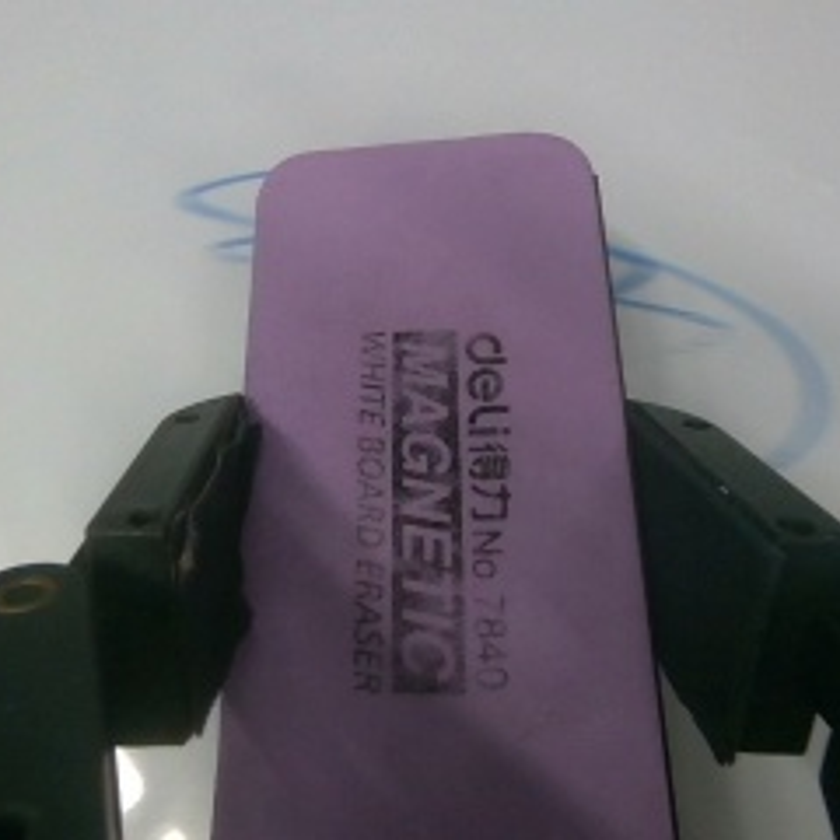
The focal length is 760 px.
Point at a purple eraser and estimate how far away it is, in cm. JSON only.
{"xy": [442, 705], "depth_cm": 7.7}
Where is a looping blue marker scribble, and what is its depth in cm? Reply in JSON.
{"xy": [638, 271], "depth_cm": 13.5}
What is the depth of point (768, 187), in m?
0.138
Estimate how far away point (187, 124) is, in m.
0.161
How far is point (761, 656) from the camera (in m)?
0.066
